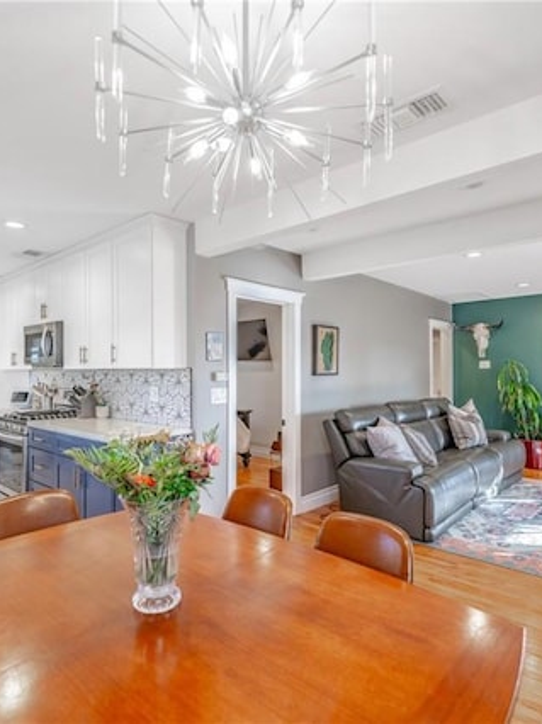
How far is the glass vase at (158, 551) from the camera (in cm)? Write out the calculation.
Edge pixels: (158, 504), (162, 614)
Real span ≈ 29.9 cm
Span in pixels = sqrt((162 - 158)^2 + (614 - 504)^2) = 110 px
Focal length ≈ 460 px
Distance from the camera = focal length * real span / span in pixels = 460 * 29.9 / 110 = 125.0 cm
